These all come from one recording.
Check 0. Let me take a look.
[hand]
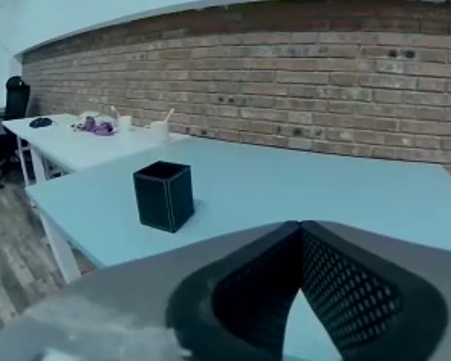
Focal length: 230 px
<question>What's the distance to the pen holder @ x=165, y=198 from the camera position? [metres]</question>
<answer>0.474</answer>
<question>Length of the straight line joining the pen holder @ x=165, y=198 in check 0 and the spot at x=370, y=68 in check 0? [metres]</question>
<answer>0.817</answer>
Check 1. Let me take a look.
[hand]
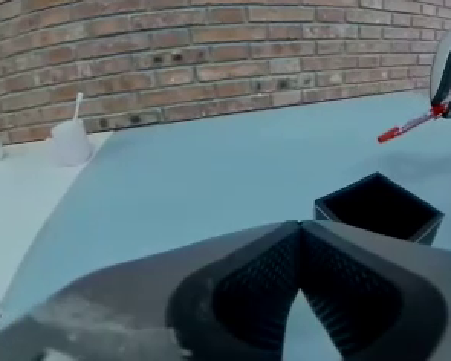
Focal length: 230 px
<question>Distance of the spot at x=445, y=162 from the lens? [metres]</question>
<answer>0.356</answer>
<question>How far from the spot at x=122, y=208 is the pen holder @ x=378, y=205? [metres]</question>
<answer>0.402</answer>
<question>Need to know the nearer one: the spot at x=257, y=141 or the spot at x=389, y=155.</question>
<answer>spot at x=389, y=155</answer>
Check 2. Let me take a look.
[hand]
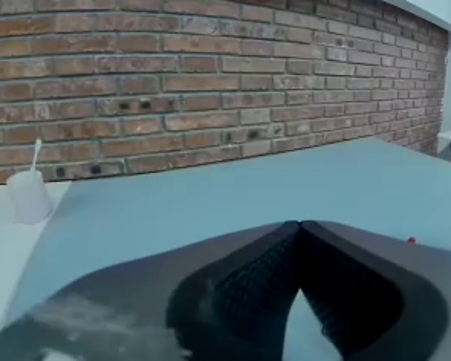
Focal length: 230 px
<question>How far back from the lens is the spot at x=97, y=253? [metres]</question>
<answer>0.434</answer>
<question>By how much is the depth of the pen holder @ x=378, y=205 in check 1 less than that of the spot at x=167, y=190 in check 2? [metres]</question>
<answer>0.417</answer>
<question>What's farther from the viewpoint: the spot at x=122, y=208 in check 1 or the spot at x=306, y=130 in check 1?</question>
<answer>spot at x=306, y=130 in check 1</answer>
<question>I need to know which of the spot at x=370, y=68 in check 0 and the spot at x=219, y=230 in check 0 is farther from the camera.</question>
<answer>spot at x=370, y=68 in check 0</answer>
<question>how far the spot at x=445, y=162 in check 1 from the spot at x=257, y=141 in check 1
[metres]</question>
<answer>0.444</answer>
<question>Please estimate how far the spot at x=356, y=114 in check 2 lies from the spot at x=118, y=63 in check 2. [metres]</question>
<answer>0.934</answer>
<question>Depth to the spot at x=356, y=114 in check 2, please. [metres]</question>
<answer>0.877</answer>
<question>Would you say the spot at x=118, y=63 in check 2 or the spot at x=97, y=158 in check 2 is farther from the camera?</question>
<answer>spot at x=97, y=158 in check 2</answer>
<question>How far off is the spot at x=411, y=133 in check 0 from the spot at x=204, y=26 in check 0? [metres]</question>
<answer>1.083</answer>
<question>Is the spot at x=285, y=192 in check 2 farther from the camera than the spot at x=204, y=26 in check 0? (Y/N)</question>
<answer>N</answer>
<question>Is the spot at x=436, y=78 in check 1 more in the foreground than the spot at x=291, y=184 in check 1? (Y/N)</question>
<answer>Y</answer>
